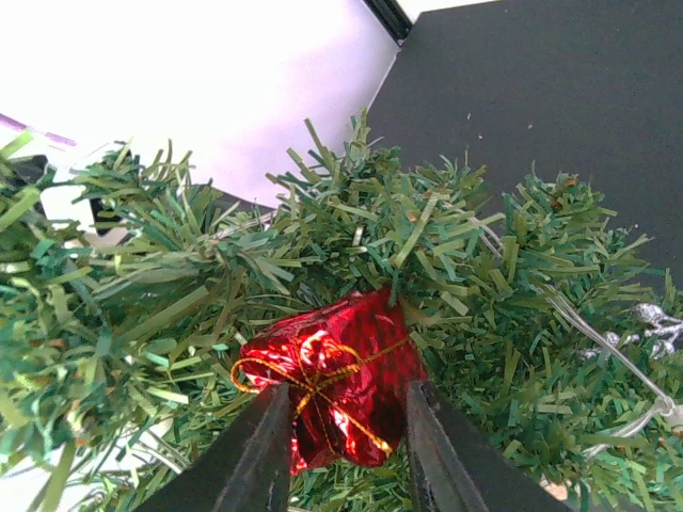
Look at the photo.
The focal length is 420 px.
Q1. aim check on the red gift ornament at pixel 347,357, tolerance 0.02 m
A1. Yes.

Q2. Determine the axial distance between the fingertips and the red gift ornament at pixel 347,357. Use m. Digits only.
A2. 0.008

